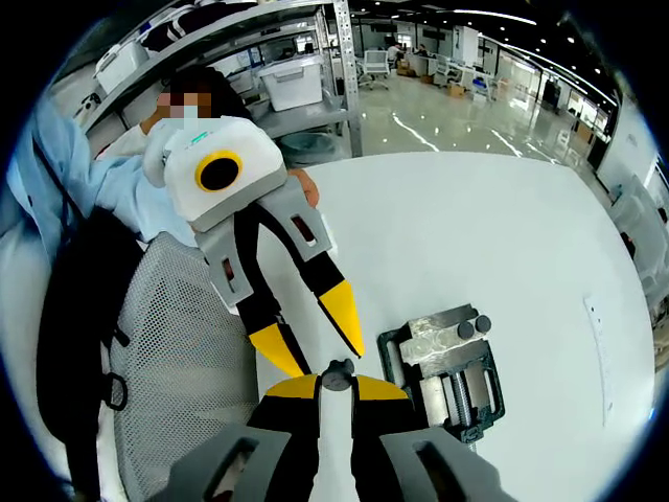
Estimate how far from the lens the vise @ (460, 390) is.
I'd estimate 16.9 cm.
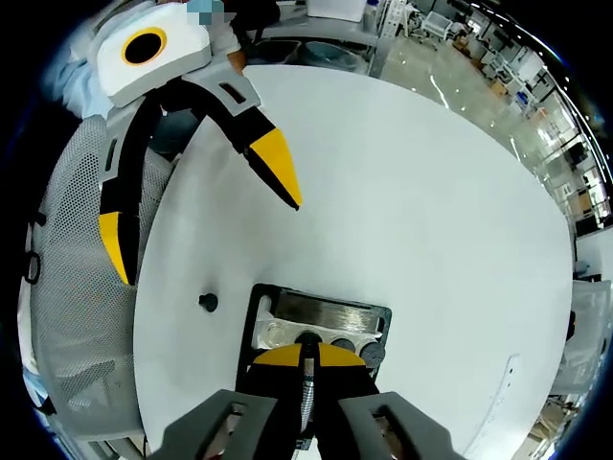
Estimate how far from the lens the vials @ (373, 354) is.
I'd estimate 11.7 cm.
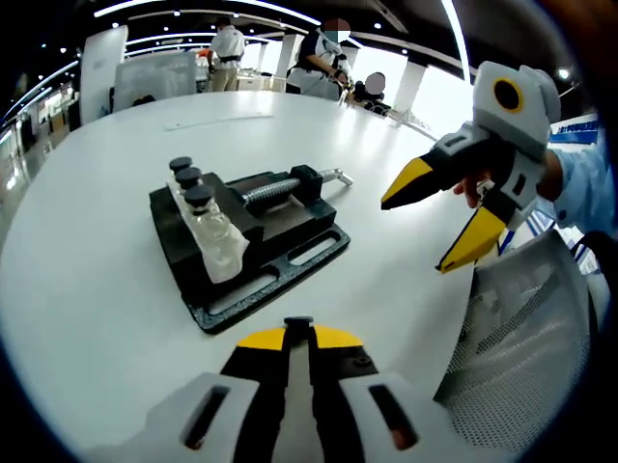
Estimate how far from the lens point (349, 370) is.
I'd estimate 6.7 cm.
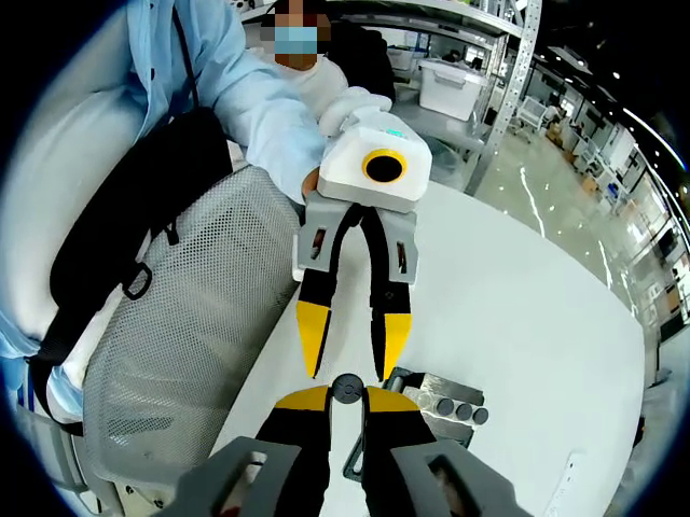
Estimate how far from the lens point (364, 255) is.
I'd estimate 33.1 cm.
